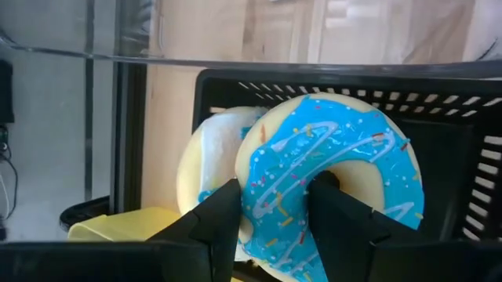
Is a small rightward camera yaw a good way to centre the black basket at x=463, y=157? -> yes
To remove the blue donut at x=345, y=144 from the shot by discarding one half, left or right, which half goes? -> right
